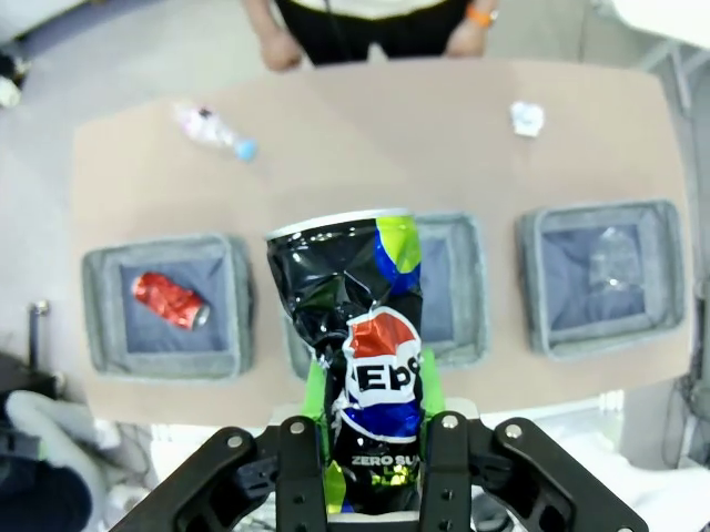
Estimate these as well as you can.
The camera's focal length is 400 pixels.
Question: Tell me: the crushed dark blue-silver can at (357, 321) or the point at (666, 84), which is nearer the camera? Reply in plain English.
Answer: The crushed dark blue-silver can at (357, 321) and the point at (666, 84) differ in depth, and the closer of them is the crushed dark blue-silver can at (357, 321).

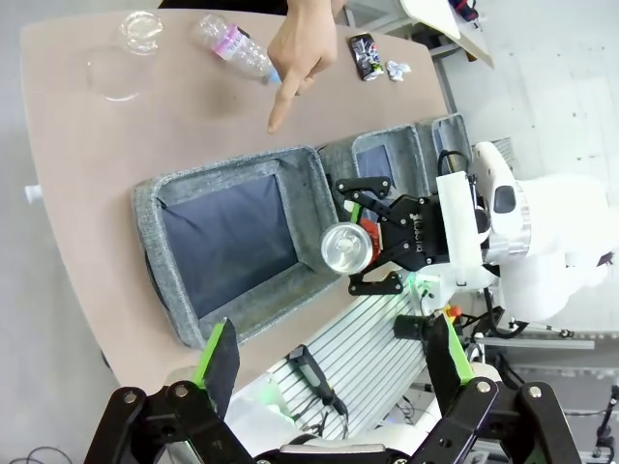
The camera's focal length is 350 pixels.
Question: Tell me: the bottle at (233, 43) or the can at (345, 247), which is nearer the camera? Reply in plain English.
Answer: The bottle at (233, 43) and the can at (345, 247) differ in depth, and the closer of them is the can.

